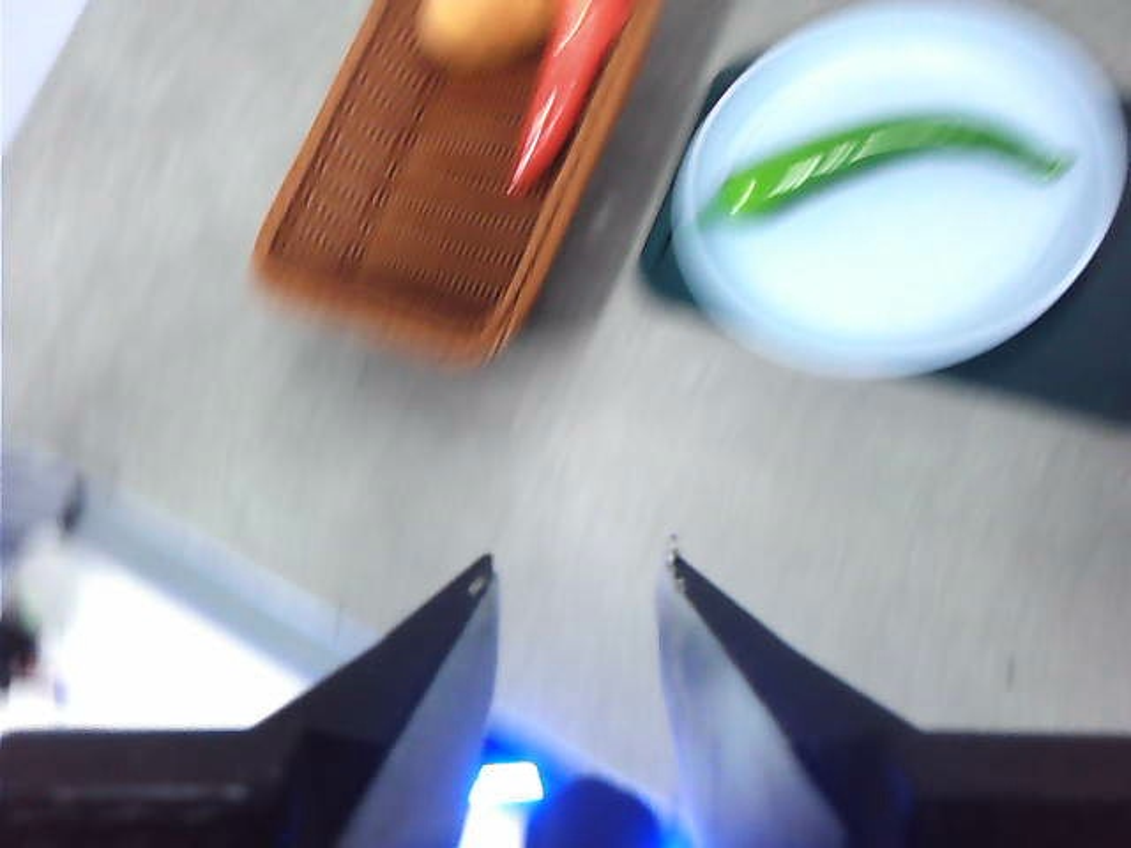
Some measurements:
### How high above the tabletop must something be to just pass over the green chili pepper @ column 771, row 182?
3.5 centimeters.

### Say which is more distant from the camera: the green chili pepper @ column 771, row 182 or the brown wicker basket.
The brown wicker basket.

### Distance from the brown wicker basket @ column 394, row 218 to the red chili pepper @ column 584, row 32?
16.6 centimeters.

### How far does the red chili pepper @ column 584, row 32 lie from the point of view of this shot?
43.7 centimeters.

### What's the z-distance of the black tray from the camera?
36.2 centimeters.

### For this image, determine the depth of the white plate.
39.5 centimeters.

